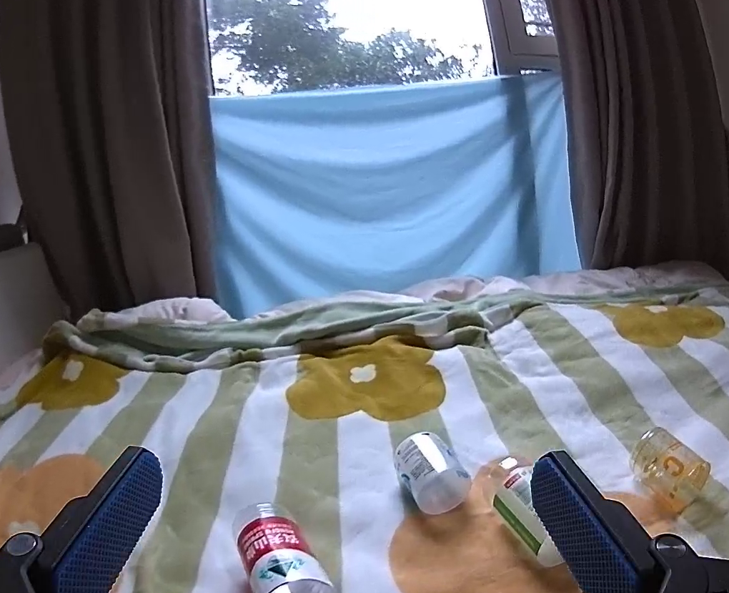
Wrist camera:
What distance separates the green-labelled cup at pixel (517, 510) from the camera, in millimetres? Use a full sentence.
From the lens, the green-labelled cup at pixel (517, 510) is about 341 millimetres away.
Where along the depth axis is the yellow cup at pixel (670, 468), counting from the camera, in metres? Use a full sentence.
Seen from the camera, the yellow cup at pixel (670, 468) lies at a depth of 0.332 metres.
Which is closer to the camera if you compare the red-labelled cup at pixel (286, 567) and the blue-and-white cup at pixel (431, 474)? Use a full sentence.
Out of the red-labelled cup at pixel (286, 567) and the blue-and-white cup at pixel (431, 474), closest to the camera is the red-labelled cup.
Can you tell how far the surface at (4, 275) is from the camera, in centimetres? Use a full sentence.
The distance between the lens and the surface at (4, 275) is 80.6 centimetres.
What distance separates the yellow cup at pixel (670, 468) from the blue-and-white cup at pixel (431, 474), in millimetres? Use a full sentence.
From the yellow cup at pixel (670, 468) to the blue-and-white cup at pixel (431, 474) it is 247 millimetres.
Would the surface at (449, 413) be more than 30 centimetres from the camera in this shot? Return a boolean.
true
